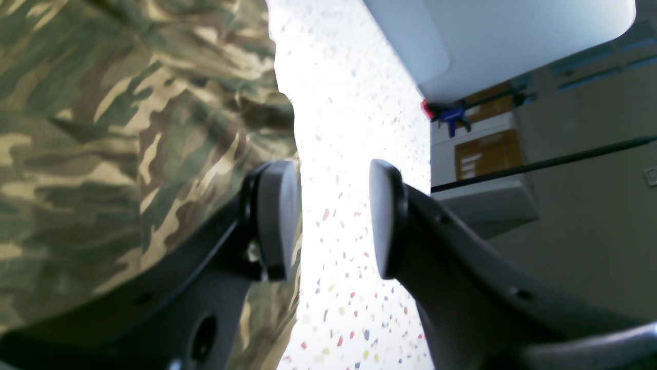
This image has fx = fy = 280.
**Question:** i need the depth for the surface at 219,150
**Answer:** Its depth is about 10.5 in.

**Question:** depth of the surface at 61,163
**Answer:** Roughly 7.1 in.

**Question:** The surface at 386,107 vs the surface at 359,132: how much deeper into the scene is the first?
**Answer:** By about 3.9 in.

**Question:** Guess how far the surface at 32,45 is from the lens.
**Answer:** It's 7.1 in away.

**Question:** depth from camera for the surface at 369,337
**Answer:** Estimated at 14.7 in.

